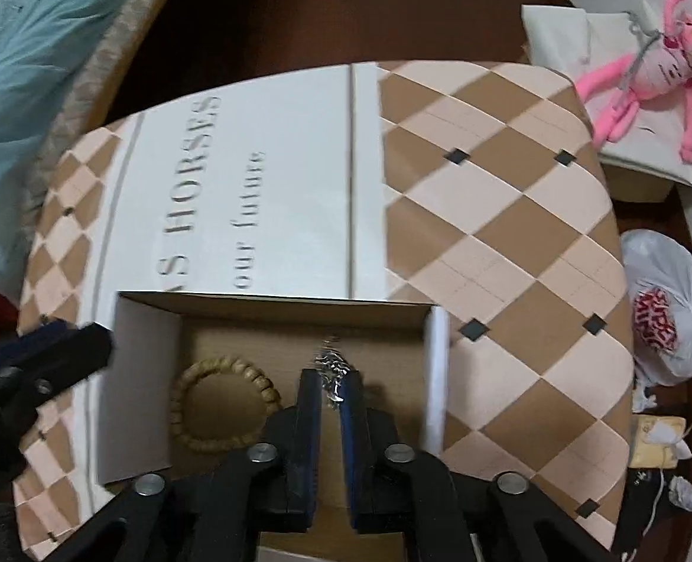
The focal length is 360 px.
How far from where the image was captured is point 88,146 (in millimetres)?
328

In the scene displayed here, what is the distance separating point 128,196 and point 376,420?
0.310 meters

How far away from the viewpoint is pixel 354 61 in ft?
2.837

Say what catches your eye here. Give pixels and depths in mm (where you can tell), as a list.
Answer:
- open box [131,389]: 187 mm
- chain [332,366]

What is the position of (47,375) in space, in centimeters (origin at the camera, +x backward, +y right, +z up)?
(-8.7, -9.8, -3.1)

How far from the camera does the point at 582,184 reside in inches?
8.49

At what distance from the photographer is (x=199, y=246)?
0.847 feet

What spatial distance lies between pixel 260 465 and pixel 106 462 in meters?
0.159

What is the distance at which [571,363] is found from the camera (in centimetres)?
19.0

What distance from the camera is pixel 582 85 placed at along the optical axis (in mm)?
476

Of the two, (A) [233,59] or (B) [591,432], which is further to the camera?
(A) [233,59]

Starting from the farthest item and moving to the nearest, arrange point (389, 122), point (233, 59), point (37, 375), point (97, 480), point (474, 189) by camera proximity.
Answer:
1. point (233, 59)
2. point (389, 122)
3. point (474, 189)
4. point (97, 480)
5. point (37, 375)

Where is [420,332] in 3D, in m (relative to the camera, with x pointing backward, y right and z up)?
(-0.210, 0.044, -0.030)

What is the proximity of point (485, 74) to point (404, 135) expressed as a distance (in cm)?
9.9

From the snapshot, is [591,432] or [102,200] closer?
[591,432]

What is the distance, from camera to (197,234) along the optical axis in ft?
0.856

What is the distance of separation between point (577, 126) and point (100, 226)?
0.428 metres

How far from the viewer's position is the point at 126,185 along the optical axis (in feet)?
0.962
